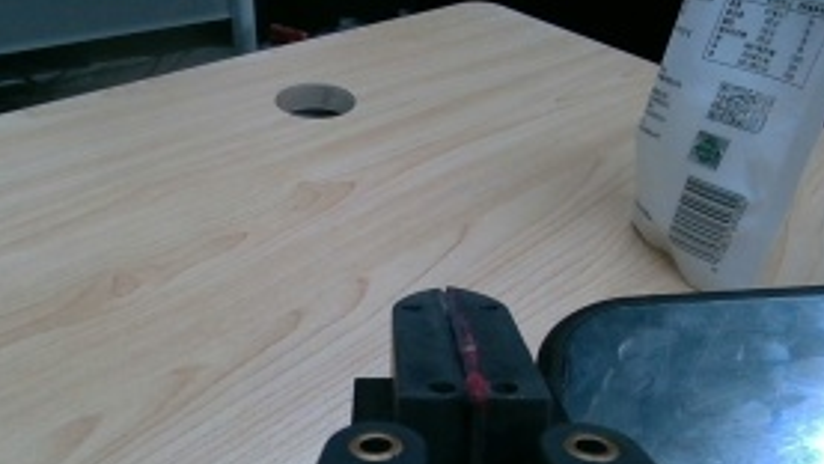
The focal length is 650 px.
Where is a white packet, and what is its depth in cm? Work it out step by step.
Position in the image: (777, 4)
Edges: (661, 63), (820, 130)
Size in pixels = √((820 - 661)² + (130 - 63)²) = 173 px
Actual size ≈ 6.5 cm
Depth = focal length · actual size / size in pixels = 650 · 6.5 / 173 = 24.4 cm
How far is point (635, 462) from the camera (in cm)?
6.8
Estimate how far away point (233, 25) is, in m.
1.60
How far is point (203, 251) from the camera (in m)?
0.28
